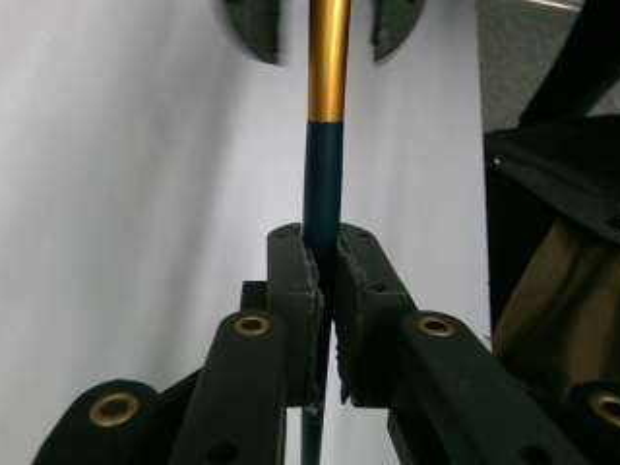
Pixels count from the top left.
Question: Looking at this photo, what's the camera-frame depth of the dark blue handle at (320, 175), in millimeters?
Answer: ~91 mm.

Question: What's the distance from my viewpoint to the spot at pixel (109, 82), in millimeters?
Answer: ~208 mm.

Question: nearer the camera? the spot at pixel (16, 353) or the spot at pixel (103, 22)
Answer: The spot at pixel (16, 353).

